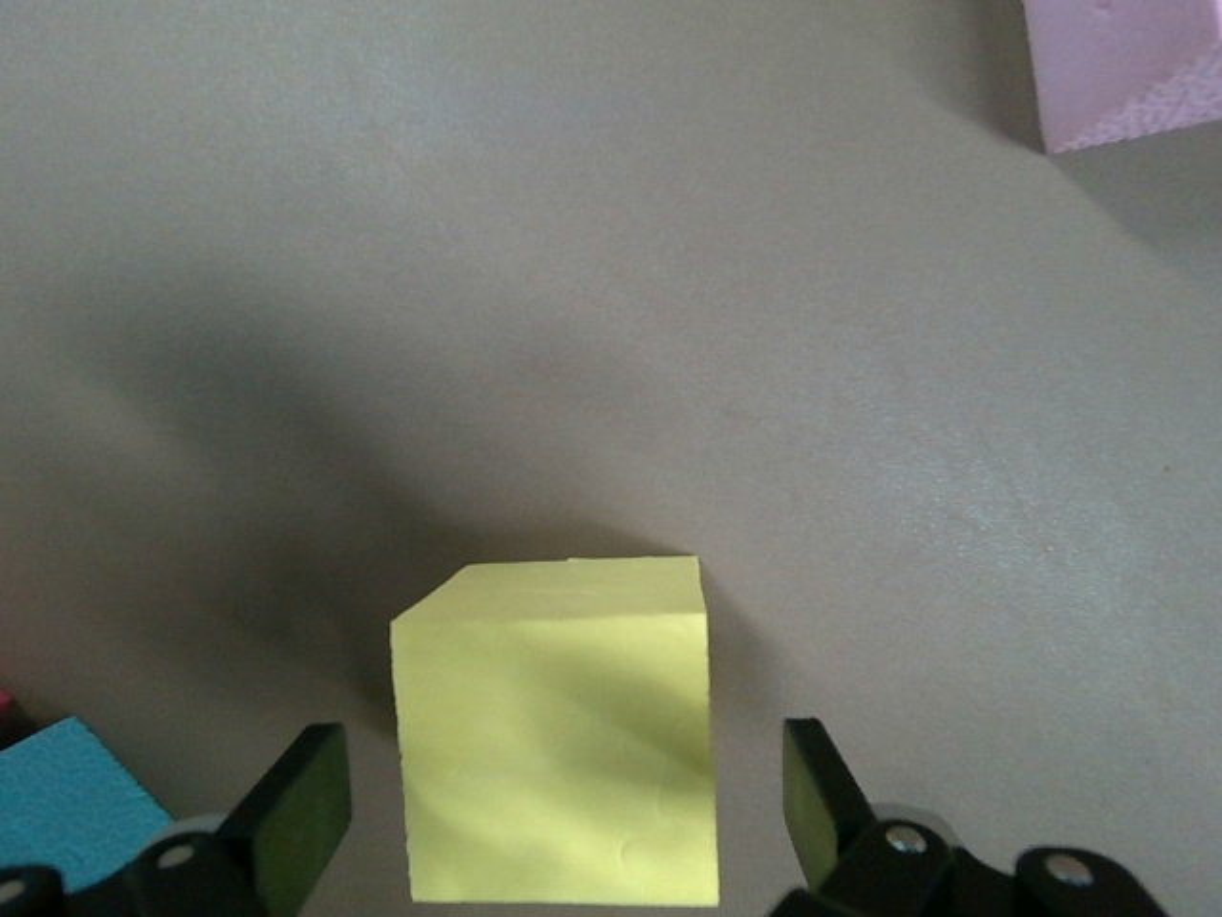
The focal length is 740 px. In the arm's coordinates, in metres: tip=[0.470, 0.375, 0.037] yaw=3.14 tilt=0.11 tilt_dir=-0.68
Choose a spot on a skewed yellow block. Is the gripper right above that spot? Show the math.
Skewed yellow block: pixel (558, 732)
Spot straight below the gripper: (566, 730)
Error right in the picture ≈ 0.001 m
Error up in the picture ≈ 0.007 m
Picture right, in the arm's axes = (cos(yaw), sin(yaw)) = (cos(3.14), sin(3.14)) = (-1.000, 0.002)
Picture up, in the arm's axes = (-sin(yaw), cos(yaw)) = (-0.002, -1.000)
Move = error right · picture right + error up · picture up = 0.001 · (-1.000, 0.002) + 0.007 · (-0.002, -1.000) = (-0.001, -0.007) m
Target = tip + move = (0.470, 0.375) + (-0.001, -0.007) = (0.469, 0.368) m
Distance to move = √((-0.001)² + (-0.007)²) = 0.007 m
Lined up (within 0.02 m)? 0.007 < 0.02, so yes
